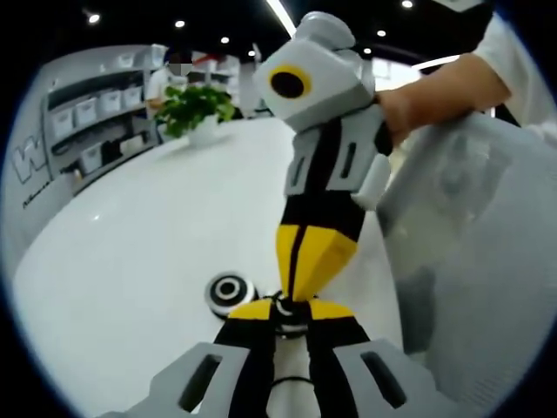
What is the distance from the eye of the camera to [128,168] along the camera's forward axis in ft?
2.033

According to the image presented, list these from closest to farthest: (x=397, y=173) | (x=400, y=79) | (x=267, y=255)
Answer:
(x=267, y=255) → (x=397, y=173) → (x=400, y=79)

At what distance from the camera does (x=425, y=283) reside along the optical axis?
14.3 centimetres

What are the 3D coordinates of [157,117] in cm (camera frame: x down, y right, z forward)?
(-40.7, -53.0, 55.8)

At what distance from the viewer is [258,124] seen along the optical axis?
45.24 inches

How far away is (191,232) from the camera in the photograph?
0.224 meters

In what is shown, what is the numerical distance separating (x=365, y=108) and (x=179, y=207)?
0.989 feet

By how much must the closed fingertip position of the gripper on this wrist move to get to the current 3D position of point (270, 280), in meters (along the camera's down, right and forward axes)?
(0.002, -0.017, 0.048)

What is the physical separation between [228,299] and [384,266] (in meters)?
0.151

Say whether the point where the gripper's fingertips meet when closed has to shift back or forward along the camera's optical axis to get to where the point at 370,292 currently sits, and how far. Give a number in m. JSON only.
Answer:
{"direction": "forward", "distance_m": 0.029}

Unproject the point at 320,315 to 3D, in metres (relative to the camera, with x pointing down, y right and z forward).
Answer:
(0.052, 0.018, 0.084)

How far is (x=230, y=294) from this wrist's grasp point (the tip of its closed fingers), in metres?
0.046

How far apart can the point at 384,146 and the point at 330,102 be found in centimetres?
4.4

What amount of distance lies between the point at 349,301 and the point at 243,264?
10.8 centimetres

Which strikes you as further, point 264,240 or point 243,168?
point 243,168

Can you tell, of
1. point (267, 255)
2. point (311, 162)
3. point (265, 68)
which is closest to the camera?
point (265, 68)

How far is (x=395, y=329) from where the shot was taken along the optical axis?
11.0cm

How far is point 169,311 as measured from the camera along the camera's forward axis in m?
0.129

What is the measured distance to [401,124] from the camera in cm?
13.1

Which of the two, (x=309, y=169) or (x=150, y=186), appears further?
(x=150, y=186)

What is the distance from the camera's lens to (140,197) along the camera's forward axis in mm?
333

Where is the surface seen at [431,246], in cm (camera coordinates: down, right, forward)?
(3.4, 16.0, 15.5)

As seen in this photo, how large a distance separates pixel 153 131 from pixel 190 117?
5.751ft

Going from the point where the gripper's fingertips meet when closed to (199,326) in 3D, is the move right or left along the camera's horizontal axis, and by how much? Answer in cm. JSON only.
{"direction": "left", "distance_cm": 7.4}

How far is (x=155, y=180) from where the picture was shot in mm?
413

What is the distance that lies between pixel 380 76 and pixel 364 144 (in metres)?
5.421
